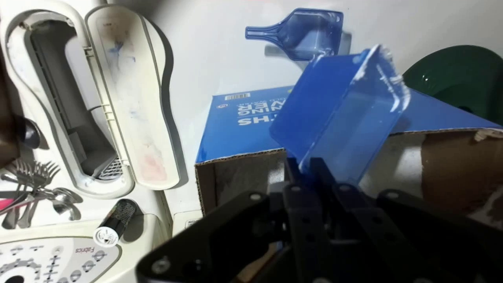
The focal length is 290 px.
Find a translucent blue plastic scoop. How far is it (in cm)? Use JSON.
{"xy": [306, 33], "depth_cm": 45.0}
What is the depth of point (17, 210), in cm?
54.4
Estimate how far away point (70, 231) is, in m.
0.549
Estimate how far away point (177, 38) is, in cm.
44.2
